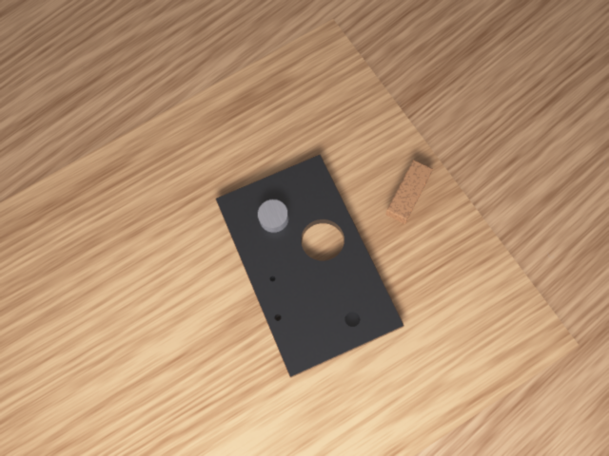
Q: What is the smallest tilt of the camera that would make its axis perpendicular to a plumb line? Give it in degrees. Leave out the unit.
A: 73
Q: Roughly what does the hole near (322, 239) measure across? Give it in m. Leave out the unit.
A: 0.036
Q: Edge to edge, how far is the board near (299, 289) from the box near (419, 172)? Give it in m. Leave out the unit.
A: 0.029
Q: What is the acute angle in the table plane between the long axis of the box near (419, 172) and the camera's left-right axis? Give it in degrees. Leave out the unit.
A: 61
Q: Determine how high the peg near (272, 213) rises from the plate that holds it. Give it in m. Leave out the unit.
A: 0.013
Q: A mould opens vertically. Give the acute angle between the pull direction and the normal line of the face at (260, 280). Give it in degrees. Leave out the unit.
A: 0
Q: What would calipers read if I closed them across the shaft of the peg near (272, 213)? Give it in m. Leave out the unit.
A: 0.024
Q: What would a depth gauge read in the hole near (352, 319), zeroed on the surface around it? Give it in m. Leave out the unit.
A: 0.008
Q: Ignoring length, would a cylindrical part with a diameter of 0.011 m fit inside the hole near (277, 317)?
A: no
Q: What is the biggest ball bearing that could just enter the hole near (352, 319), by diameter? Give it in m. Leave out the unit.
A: 0.012
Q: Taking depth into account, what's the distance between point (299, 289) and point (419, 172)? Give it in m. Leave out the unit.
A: 0.141
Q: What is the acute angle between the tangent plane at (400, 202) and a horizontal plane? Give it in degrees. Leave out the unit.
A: 0
